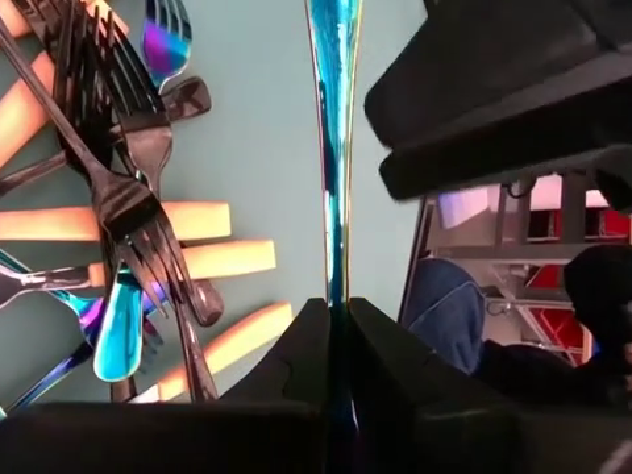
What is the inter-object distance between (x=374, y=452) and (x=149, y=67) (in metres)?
0.198

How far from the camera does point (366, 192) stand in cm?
39.6

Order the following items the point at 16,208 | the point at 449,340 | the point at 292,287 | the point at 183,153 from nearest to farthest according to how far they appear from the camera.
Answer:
the point at 16,208
the point at 183,153
the point at 292,287
the point at 449,340

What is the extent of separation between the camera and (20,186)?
0.554ft

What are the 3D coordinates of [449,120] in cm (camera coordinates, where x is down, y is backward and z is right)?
(-2.2, -8.3, 2.5)

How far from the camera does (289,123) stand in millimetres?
310

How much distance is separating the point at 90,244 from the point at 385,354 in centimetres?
16.1

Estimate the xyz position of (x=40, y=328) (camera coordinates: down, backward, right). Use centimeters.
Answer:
(4.0, -17.8, -12.0)

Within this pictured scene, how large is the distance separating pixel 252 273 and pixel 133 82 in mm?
137

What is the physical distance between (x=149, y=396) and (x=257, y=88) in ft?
0.654

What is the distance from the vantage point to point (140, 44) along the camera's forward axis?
0.208 meters

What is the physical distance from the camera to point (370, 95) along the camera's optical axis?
9.2 cm

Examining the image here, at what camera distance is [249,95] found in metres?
0.278

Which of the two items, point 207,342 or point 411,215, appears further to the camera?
point 411,215

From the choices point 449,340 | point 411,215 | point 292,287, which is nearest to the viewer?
point 292,287

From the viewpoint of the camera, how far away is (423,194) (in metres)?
0.125

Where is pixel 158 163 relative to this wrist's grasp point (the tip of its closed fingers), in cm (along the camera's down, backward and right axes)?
(-5.4, -8.6, -7.8)

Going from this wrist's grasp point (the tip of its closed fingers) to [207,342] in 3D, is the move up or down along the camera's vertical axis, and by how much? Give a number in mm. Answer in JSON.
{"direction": "down", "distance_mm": 42}

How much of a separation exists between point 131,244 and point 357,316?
0.130 metres

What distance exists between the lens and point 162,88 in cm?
22.6

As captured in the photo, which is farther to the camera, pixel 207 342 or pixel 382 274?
pixel 382 274

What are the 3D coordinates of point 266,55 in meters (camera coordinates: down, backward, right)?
(-0.124, -0.291, -0.034)

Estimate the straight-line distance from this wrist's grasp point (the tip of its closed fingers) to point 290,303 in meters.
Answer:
0.204

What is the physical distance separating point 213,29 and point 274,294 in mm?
174

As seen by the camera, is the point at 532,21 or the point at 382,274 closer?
the point at 532,21

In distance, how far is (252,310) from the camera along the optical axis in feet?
0.917

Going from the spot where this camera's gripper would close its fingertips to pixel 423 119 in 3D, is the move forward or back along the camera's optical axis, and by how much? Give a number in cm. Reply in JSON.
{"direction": "back", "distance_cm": 2.4}
